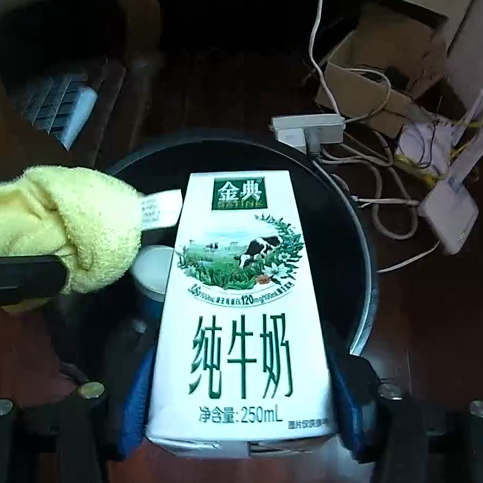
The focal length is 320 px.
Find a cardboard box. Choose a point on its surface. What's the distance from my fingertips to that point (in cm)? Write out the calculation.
Where the fingertips would meet: at (241, 333), depth ≈ 12.9 cm
Cardboard box: at (242, 383), depth ≈ 8.4 cm
Ahead = object depth - fingertip depth = 8.4 - 12.9 = -4.5 cm
Right of the fingertips ≈ 0.0 cm
Down from the fingertips ≈ 0.2 cm
Straight-line distance = sqrt(ahead^2 + right^2 + down^2) = sqrt((-4.5)^2 + 0.0^2 + 0.2^2) = 4.5 cm
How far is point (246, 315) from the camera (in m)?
0.10
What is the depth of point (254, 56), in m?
0.75
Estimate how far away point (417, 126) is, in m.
0.58
